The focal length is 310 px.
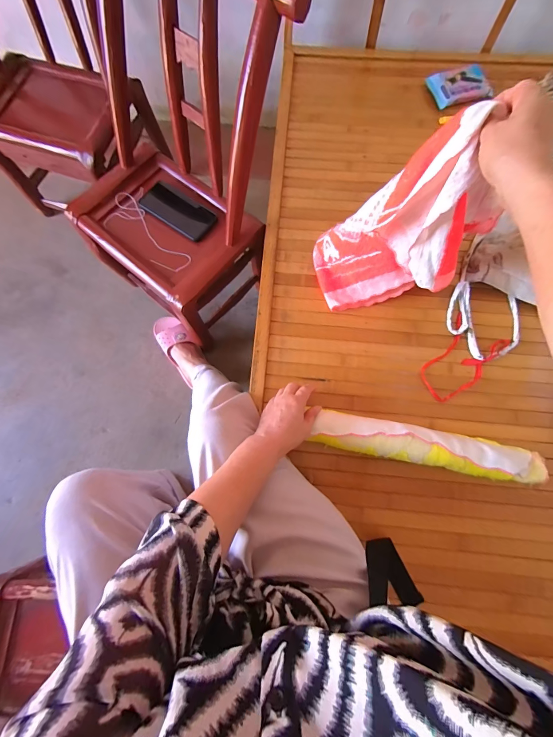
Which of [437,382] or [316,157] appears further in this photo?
[316,157]

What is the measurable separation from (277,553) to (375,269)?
0.466 m

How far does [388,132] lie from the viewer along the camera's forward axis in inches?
28.15

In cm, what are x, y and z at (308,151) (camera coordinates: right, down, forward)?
(7.3, -49.1, 71.2)

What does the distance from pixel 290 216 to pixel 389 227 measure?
0.268 meters

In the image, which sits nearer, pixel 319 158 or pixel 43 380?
pixel 319 158

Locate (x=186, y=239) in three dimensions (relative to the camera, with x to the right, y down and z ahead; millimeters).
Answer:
(-196, -283, 687)

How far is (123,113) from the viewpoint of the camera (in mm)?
629

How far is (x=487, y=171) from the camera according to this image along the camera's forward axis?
30.6cm

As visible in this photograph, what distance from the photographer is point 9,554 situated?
0.777 m

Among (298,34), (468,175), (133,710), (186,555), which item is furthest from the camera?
(298,34)

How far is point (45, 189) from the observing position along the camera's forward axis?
1028mm

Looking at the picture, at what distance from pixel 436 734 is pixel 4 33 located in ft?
5.200

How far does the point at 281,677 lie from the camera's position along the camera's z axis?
0.694 ft

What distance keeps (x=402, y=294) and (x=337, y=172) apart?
32.7 cm

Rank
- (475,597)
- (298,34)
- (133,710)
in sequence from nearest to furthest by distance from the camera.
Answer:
1. (133,710)
2. (475,597)
3. (298,34)

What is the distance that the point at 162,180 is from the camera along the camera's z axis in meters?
0.732

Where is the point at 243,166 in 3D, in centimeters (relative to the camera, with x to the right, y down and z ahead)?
(-5.6, -34.1, 53.2)

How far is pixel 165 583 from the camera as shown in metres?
0.278

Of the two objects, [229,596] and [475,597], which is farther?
[475,597]

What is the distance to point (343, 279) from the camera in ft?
1.960

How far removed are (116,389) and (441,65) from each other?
46.13 inches

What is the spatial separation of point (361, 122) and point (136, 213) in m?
0.560
